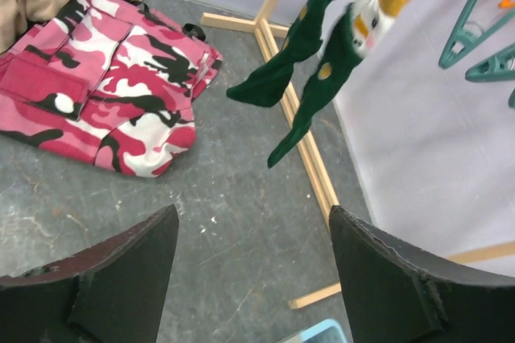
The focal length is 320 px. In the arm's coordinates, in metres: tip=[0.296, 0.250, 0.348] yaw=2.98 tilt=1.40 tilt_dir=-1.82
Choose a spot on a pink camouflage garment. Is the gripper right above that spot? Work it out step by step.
Pink camouflage garment: at (98, 80)
Spot straight below the gripper: (135, 296)
Offset right in the image ≈ -0.113 m
Offset up in the image ≈ 0.294 m
Image right, in the arm's axes = (cos(yaw), sin(yaw)) = (cos(2.98), sin(2.98)) = (-0.987, 0.161)
Image up, in the arm's axes = (-sin(yaw), cos(yaw)) = (-0.161, -0.987)
Move = offset right × image right + offset up × image up = -0.113 × (-0.987, 0.161) + 0.294 × (-0.161, -0.987) = (0.064, -0.308) m
Target = tip + move = (0.296, 0.250) + (0.064, -0.308) = (0.360, -0.058) m
Distance to move = √(0.064² + (-0.308)²) = 0.315 m
Lined up (within 0.02 m)? 0.315 ≥ 0.02, so no
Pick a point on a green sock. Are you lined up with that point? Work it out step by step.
Green sock: at (341, 58)
Spot straight below the gripper: (135, 296)
Offset right in the image ≈ 0.085 m
Offset up in the image ≈ 0.157 m
Image right, in the arm's axes = (cos(yaw), sin(yaw)) = (cos(2.98), sin(2.98)) = (-0.987, 0.161)
Image up, in the arm's axes = (-sin(yaw), cos(yaw)) = (-0.161, -0.987)
Move = offset right × image right + offset up × image up = 0.085 × (-0.987, 0.161) + 0.157 × (-0.161, -0.987) = (-0.109, -0.141) m
Target = tip + move = (0.296, 0.250) + (-0.109, -0.141) = (0.187, 0.109) m
Distance to move = √((-0.109)² + (-0.141)²) = 0.178 m
Lined up (within 0.02 m)? 0.178 ≥ 0.02, so no
